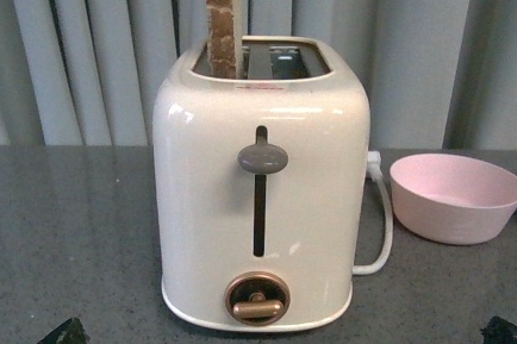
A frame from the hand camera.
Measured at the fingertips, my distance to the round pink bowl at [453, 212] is 0.34 m.
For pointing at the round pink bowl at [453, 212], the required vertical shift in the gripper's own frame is down.
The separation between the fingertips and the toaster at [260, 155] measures 0.13 m.
